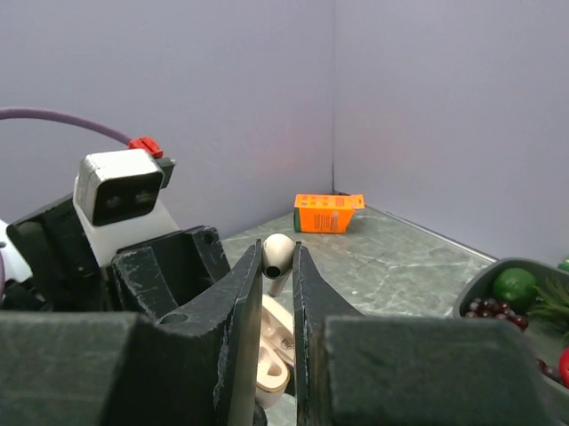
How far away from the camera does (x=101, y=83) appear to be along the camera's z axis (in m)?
0.59

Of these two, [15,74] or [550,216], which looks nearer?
[15,74]

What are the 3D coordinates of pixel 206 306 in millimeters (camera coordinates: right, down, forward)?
(-20, 23, 83)

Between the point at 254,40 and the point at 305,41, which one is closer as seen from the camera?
the point at 254,40

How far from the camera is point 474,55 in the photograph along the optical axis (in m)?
0.65

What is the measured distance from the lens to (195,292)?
0.24 meters

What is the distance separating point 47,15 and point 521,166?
831 millimetres

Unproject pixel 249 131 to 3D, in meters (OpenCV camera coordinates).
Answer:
(-0.097, -0.184, 0.812)

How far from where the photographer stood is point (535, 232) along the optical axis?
2.197ft

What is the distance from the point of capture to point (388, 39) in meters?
0.77

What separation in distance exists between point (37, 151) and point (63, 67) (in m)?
0.14

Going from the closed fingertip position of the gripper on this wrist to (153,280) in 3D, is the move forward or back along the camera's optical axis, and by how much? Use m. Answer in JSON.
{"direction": "forward", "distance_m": 0.056}

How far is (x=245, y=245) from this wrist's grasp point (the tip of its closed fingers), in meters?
0.67

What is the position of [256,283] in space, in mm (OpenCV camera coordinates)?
(-11, 23, 110)

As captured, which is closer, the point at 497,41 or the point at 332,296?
the point at 332,296

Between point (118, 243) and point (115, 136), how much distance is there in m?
0.08

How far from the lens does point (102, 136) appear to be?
0.62m

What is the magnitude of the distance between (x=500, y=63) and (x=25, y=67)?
78.1 cm

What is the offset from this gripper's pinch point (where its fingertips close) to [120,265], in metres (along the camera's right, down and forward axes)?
(-0.091, 0.013, 0.048)

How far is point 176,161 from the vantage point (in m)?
0.72

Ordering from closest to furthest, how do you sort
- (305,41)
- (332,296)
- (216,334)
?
1. (216,334)
2. (332,296)
3. (305,41)

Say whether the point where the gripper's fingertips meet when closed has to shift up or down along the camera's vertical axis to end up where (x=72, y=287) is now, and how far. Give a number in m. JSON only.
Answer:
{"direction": "down", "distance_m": 0.041}

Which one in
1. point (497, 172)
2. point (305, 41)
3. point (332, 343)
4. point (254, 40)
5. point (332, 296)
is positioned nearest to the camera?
point (332, 343)

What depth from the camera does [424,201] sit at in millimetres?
838

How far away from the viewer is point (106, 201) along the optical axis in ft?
0.66

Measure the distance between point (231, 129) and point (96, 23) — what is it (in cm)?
31.1

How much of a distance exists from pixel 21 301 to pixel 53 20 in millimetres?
453
